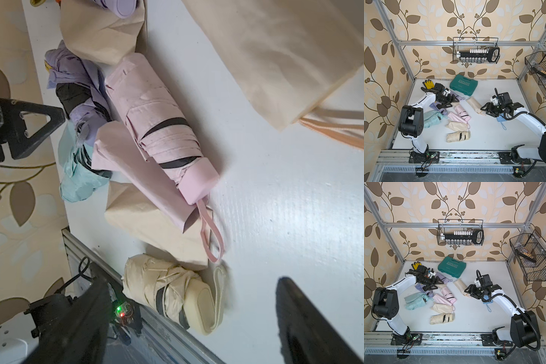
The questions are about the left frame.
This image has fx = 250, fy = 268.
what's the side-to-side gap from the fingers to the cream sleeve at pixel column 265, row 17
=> 4.6 cm right, approximately.
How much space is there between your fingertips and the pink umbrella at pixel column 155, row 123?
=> Roughly 17.1 cm.
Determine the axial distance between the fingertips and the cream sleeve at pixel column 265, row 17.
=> About 11.6 cm, forward only.
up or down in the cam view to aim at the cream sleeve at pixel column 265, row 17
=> That's a move up.
